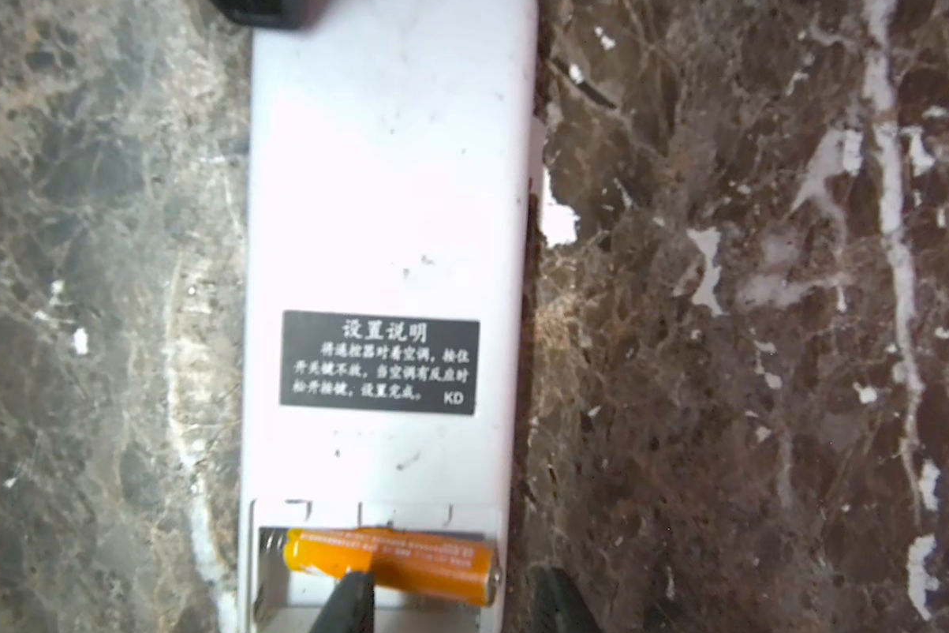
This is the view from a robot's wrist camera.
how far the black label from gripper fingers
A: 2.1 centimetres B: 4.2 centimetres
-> B
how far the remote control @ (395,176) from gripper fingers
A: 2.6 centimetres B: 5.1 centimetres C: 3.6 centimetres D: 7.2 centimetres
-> D
